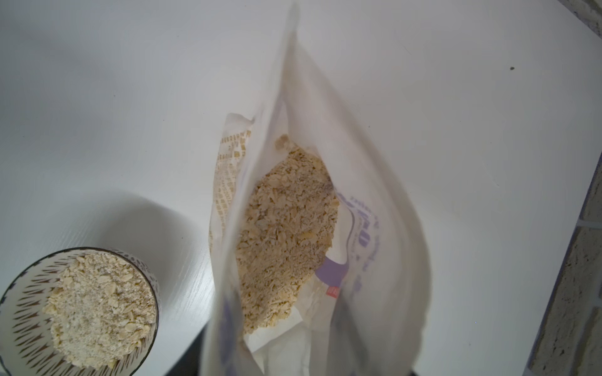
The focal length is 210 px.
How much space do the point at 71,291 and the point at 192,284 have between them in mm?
97

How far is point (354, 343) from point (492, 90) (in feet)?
1.336

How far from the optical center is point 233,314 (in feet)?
0.448

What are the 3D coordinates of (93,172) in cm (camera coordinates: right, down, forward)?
(-20.3, -1.3, 21.4)

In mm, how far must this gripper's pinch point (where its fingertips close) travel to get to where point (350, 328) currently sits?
39

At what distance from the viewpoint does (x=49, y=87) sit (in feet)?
0.680

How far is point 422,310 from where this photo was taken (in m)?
0.294

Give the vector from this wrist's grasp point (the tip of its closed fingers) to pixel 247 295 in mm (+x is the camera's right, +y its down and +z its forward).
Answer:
(-39, 36, 82)

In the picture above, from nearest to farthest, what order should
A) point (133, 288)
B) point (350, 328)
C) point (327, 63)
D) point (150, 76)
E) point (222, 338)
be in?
point (222, 338)
point (350, 328)
point (133, 288)
point (150, 76)
point (327, 63)

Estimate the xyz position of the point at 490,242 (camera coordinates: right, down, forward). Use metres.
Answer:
(0.298, 0.081, 0.318)

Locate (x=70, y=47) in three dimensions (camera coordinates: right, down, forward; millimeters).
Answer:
(-224, -129, 211)

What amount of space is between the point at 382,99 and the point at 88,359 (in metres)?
0.403

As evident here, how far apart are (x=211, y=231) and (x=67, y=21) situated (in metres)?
0.243

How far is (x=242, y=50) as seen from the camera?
244 millimetres

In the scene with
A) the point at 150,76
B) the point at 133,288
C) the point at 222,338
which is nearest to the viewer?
the point at 222,338

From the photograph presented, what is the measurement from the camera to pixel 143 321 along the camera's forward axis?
0.189m

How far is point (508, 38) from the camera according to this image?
0.329 meters

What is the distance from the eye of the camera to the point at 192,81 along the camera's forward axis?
0.232m

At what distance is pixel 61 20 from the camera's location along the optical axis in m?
0.210

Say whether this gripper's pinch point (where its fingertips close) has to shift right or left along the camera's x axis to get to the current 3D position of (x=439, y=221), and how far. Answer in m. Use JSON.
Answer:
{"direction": "right", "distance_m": 0.208}

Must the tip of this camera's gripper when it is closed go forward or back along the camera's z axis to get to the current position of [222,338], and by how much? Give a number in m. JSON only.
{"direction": "back", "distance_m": 0.025}

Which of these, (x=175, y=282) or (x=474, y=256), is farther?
(x=474, y=256)

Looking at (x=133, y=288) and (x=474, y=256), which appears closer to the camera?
(x=133, y=288)

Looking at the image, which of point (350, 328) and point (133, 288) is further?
point (133, 288)

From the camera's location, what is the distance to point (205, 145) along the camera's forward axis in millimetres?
235

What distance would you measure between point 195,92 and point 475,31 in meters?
0.409

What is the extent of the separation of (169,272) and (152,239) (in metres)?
0.038
